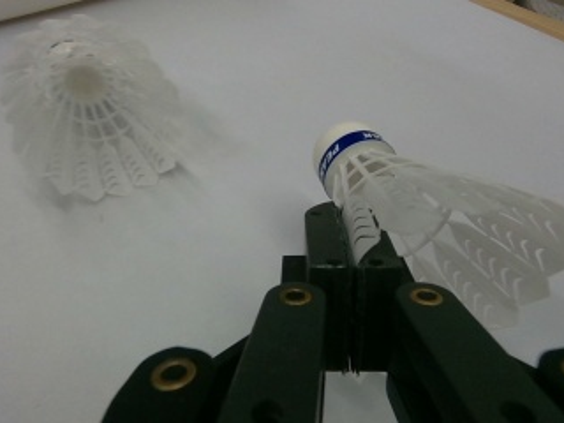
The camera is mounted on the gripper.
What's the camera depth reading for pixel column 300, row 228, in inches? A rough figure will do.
about 7 inches
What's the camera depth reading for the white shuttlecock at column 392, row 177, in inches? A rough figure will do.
about 4 inches
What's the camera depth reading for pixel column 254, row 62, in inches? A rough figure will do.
about 10 inches
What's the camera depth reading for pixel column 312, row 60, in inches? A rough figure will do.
about 10 inches
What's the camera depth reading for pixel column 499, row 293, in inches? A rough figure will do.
about 4 inches
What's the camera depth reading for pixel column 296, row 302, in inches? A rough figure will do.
about 3 inches
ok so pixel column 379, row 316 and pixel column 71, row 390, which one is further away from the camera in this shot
pixel column 71, row 390
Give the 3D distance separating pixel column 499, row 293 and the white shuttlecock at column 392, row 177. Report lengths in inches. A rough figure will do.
about 2 inches
